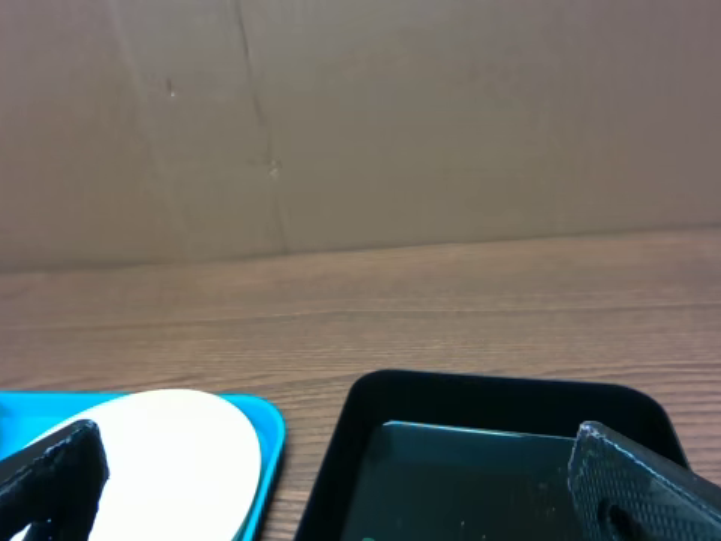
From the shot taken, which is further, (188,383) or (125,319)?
(125,319)

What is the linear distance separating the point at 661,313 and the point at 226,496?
39.5 centimetres

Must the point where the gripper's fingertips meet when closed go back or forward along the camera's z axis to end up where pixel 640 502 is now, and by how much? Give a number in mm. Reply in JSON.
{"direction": "back", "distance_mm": 19}

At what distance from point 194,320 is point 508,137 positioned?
405mm

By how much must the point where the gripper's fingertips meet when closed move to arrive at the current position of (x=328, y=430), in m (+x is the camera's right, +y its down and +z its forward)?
(-0.019, 0.082, 0.261)

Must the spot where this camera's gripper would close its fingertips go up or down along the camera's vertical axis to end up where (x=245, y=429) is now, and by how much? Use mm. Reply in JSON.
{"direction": "down", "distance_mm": 75}

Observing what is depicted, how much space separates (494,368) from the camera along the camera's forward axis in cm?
40.0

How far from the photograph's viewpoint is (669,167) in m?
0.56

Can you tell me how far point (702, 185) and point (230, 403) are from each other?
0.56m

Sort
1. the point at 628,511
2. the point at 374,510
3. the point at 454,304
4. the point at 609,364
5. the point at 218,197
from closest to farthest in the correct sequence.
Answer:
the point at 628,511
the point at 374,510
the point at 609,364
the point at 454,304
the point at 218,197

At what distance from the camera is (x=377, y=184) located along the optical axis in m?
0.60

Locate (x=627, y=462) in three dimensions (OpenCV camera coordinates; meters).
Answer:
(0.043, 0.031, 0.081)

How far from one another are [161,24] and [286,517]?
0.52m

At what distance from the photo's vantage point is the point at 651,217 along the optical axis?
0.59m

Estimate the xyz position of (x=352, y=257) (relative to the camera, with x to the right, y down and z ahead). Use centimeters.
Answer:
(-1.1, -1.7, 62.8)

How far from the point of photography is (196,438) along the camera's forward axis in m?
0.35

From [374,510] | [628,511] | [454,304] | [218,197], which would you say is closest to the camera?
[628,511]

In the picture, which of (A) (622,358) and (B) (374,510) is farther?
(A) (622,358)

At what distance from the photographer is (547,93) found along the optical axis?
53.3 centimetres

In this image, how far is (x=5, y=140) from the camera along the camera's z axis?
61.1cm

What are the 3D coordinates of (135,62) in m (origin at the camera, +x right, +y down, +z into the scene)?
(-0.262, -0.243, 0.551)

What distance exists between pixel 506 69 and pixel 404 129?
4.86 inches

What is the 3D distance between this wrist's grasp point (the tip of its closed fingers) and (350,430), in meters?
0.23

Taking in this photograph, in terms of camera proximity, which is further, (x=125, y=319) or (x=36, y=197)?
(x=36, y=197)

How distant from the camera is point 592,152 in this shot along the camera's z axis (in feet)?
1.83

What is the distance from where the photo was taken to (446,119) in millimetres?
554

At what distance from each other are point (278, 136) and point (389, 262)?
203 mm
